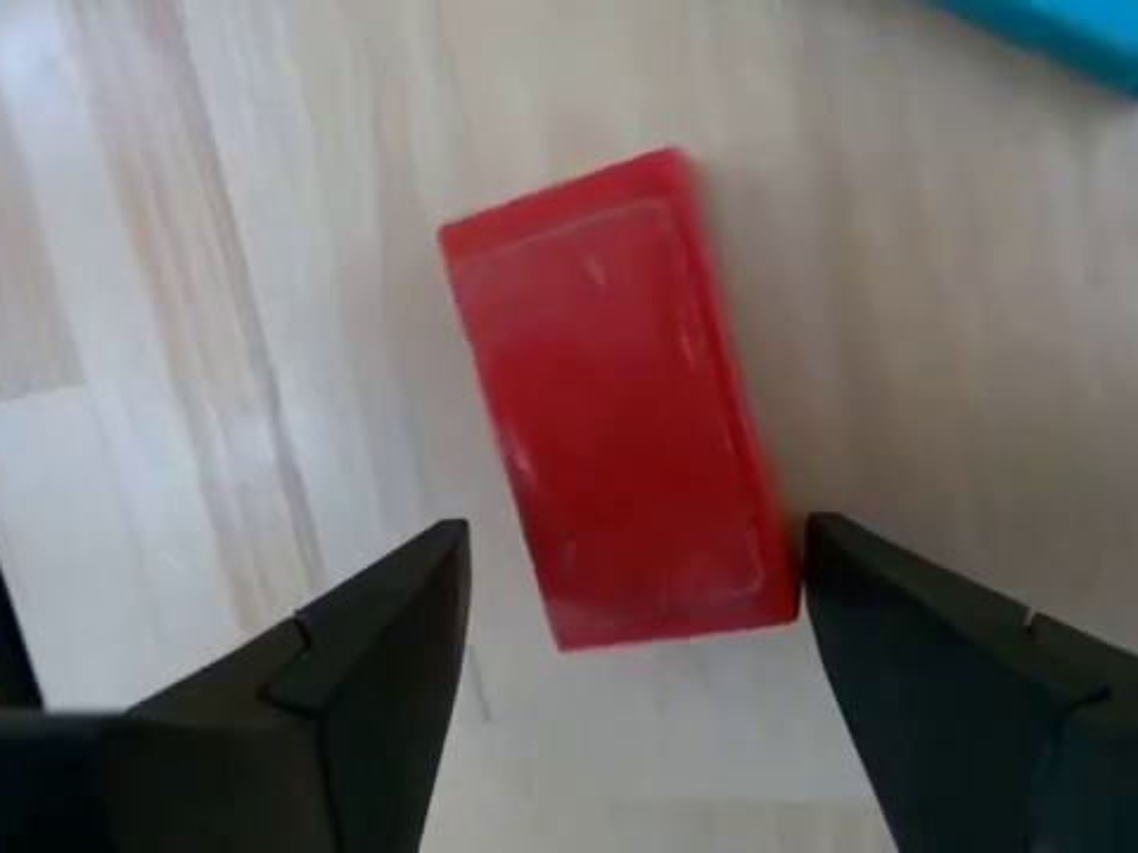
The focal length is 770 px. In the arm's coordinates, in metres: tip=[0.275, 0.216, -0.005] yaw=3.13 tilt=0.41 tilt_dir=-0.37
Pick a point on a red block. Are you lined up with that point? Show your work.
Red block: pixel (617, 401)
Where the gripper would land: (647, 552)
Error right in the image ≈ 0.000 m
Error up in the image ≈ 0.025 m
Image right, in the arm's axes = (cos(yaw), sin(yaw)) = (cos(3.13), sin(3.13)) = (-1.000, 0.012)
Image up, in the arm's axes = (-sin(yaw), cos(yaw)) = (-0.012, -1.000)
Move = error right × image right + error up × image up = 0.000 × (-1.000, 0.012) + 0.025 × (-0.012, -1.000) = (0.000, -0.025) m
New position = tip + move = (0.275, 0.216) + (0.000, -0.025) = (0.275, 0.191) m
Distance to move = √(0.000² + (-0.025)²) = 0.025 m
Lined up (within 0.02 m)? 0.025 ≥ 0.02, so no
